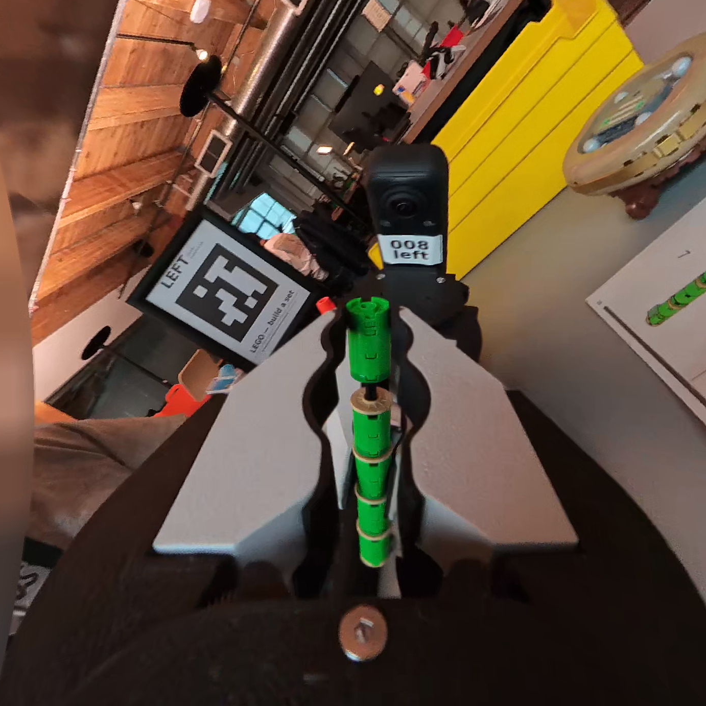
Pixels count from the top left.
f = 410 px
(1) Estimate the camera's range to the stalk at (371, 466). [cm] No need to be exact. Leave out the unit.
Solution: 18
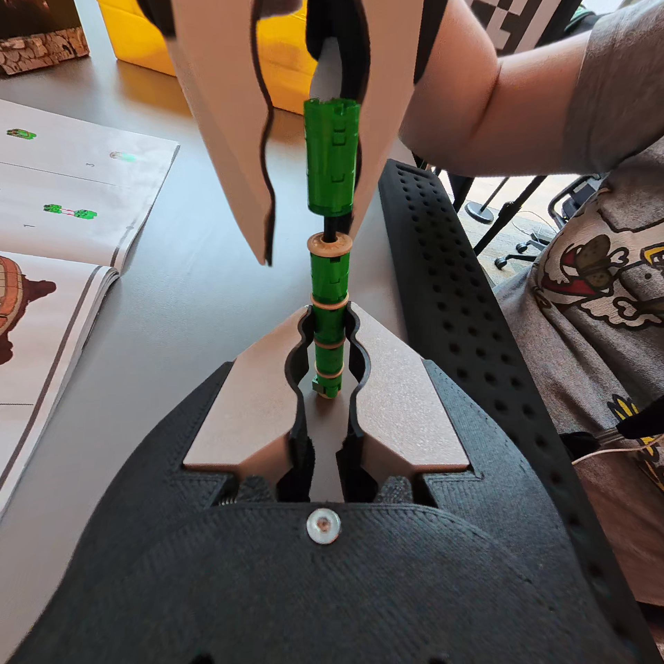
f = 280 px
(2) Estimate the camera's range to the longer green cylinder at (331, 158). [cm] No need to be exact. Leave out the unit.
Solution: 8
